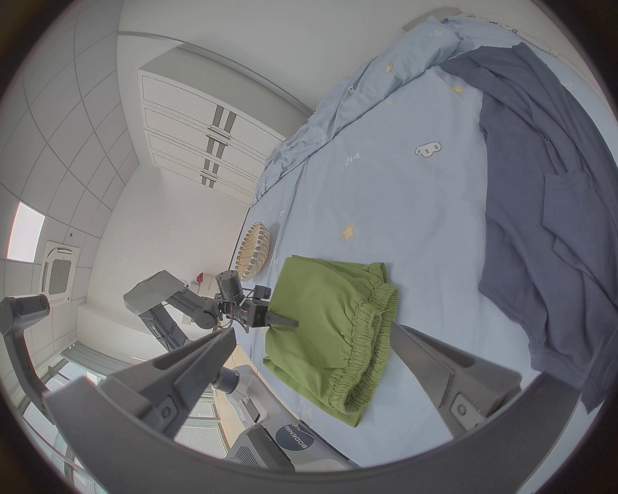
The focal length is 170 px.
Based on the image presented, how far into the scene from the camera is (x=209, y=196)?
2.684 meters

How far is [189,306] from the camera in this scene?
1.169 feet

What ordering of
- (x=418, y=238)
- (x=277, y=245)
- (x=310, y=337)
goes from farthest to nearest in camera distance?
(x=277, y=245) > (x=310, y=337) > (x=418, y=238)

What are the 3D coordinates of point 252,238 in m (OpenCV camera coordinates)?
(-0.284, -0.046, 0.825)

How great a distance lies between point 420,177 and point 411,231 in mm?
105

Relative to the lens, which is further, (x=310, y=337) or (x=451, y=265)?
(x=310, y=337)

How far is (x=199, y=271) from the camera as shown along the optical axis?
9.608 ft

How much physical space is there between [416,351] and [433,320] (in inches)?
6.47

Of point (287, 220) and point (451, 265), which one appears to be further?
point (287, 220)

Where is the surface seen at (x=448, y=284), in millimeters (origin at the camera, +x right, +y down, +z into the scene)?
(179, 46, 172)

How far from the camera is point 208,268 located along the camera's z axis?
118.93 inches

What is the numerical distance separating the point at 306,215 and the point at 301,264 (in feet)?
0.766

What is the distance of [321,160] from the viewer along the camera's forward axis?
60.1cm

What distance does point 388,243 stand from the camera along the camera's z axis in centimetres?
26.9

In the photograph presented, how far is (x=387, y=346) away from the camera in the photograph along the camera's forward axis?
0.194 m

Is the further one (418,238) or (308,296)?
(308,296)

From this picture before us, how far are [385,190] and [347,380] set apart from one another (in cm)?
33.9

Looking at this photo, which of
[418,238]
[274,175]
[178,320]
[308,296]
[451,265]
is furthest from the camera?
[178,320]

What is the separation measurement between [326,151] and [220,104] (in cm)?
114.0

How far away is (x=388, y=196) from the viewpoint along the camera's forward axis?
29.8 cm

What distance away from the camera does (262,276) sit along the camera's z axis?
25.94 inches

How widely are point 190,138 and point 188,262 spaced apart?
2.330 meters

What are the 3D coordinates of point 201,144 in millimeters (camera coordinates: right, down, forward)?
(-1119, -1086, 1398)
